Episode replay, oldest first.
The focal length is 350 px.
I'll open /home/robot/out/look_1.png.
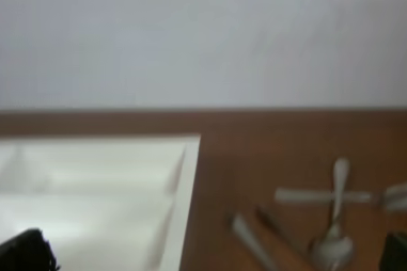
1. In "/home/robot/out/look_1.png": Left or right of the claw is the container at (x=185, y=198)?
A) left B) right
A
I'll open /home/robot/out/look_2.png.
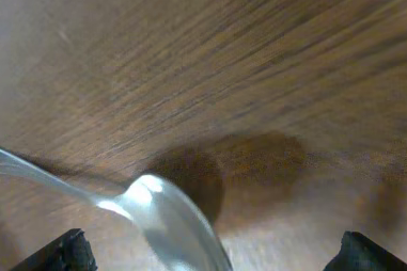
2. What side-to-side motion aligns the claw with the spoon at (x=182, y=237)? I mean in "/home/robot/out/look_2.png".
0.012 meters left
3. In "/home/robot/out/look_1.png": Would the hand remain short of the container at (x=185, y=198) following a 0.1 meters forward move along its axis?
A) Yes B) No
A
